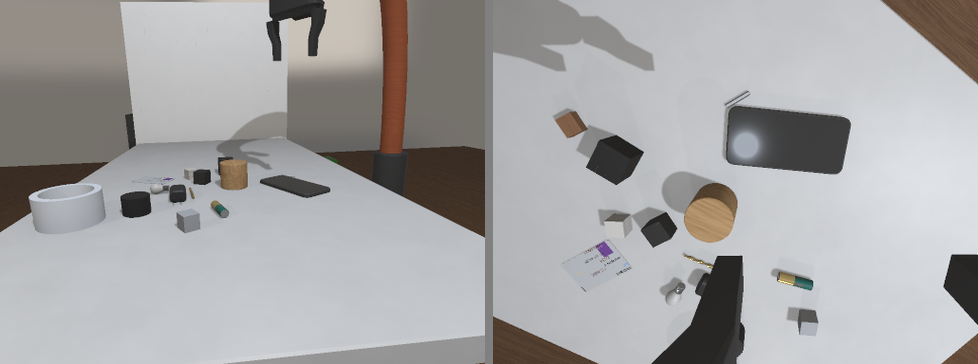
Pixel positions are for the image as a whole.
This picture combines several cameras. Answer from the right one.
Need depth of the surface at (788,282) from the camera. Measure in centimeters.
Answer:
In this image, the depth of the surface at (788,282) is roughly 37.2 cm.
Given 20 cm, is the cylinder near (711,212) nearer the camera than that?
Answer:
No.
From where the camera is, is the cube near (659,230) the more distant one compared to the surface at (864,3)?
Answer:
Yes.
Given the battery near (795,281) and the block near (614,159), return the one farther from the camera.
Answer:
Between the block near (614,159) and the battery near (795,281), the one that lies farther from the camera is the battery.
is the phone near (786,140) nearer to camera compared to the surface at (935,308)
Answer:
Yes.
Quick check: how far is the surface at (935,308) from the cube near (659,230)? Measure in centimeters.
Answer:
The cube near (659,230) lies at a distance from the surface at (935,308) of about 41.4 cm.
